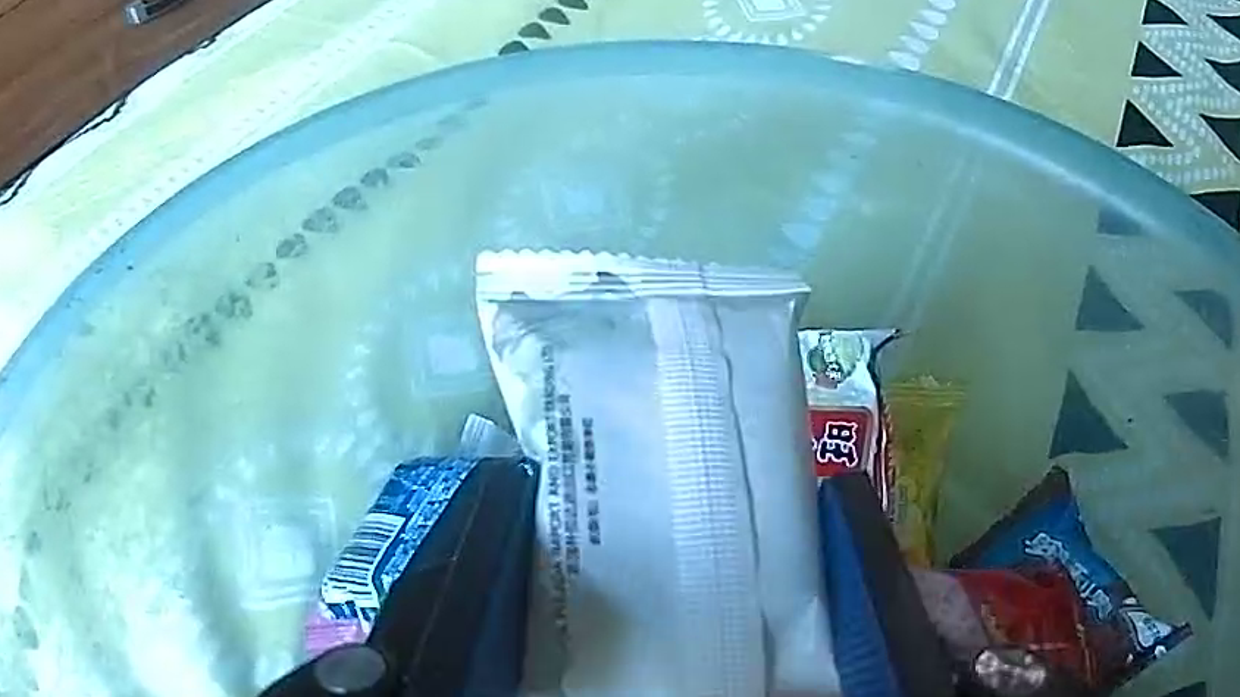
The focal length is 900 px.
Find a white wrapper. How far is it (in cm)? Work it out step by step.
Position in the image: (663, 481)
Edge pixels: (537, 515), (815, 498)
Size in pixels = √((815 - 537)² + (515 - 498)²) = 279 px
True size ≈ 3.5 cm
Depth = focal length × true size / size in pixels = 900 × 3.5 / 279 = 11.3 cm
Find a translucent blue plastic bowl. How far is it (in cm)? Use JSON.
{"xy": [1192, 231], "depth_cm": 22.7}
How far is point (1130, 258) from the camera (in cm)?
24.0
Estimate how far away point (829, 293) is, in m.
0.289
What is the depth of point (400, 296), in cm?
33.9
